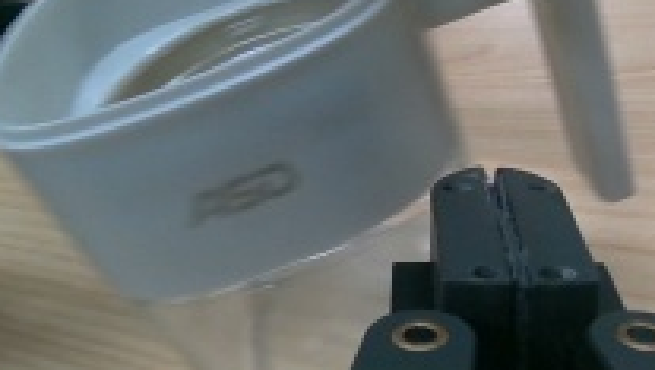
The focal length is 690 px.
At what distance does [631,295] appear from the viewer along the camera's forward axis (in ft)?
0.538

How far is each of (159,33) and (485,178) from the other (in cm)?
9.9

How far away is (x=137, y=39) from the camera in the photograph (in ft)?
0.584

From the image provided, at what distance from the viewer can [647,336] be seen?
0.069 meters

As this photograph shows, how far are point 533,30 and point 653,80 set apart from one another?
0.206 feet

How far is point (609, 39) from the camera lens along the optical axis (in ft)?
0.811

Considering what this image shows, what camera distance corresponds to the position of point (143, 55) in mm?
173

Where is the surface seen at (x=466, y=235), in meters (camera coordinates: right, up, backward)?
(0.018, -0.007, -0.088)

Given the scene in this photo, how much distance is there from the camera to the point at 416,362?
6.8cm

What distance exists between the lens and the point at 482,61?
26.5cm

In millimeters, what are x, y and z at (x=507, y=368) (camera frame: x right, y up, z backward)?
(21, -22, -79)

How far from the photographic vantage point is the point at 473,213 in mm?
94

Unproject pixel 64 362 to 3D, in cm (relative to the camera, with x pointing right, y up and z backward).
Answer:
(-7.9, -5.4, -22.4)

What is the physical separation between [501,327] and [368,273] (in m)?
0.125

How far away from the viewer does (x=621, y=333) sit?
6.9 cm
